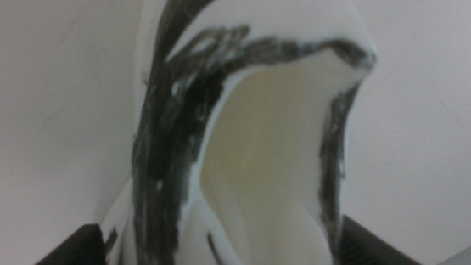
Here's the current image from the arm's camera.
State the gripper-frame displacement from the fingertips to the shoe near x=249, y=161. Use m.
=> 0.009 meters right; 0.024 meters up; 0.011 meters forward
